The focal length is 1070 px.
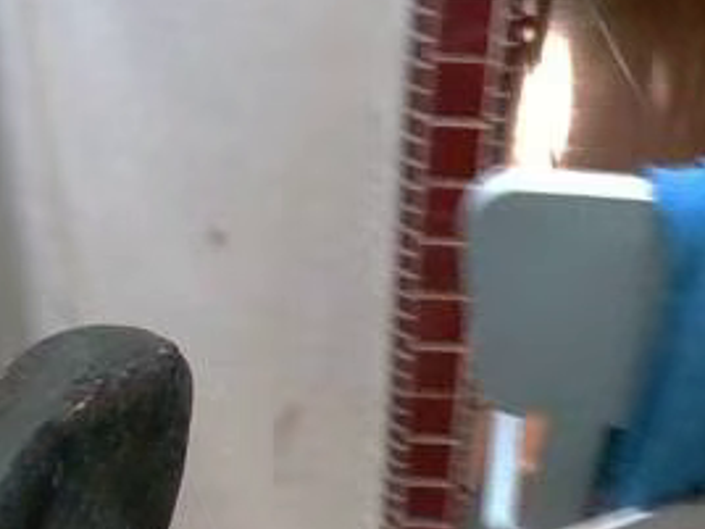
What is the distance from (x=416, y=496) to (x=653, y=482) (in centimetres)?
34.1

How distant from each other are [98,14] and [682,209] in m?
0.492

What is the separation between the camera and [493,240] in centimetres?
68.0

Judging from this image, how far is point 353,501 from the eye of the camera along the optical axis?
1.061m

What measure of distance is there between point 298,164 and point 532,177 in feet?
0.946

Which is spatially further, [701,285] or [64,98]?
[64,98]

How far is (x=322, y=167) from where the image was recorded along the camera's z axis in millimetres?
904

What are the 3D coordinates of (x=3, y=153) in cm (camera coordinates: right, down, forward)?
(-28.8, -9.0, 90.5)

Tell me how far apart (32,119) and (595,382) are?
51.3 cm

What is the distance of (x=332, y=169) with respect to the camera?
0.904 m

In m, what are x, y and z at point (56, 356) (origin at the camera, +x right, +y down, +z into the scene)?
(-0.024, 0.008, 0.086)

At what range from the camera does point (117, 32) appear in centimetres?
87.0

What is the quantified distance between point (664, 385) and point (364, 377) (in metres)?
0.365

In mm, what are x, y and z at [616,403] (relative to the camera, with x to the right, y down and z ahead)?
(189, 100, 733)

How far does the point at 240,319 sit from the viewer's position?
0.972 metres

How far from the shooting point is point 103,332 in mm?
92

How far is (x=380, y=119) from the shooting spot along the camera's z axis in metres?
0.883

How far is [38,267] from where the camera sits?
0.962 meters

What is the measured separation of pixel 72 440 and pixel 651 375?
0.672 metres
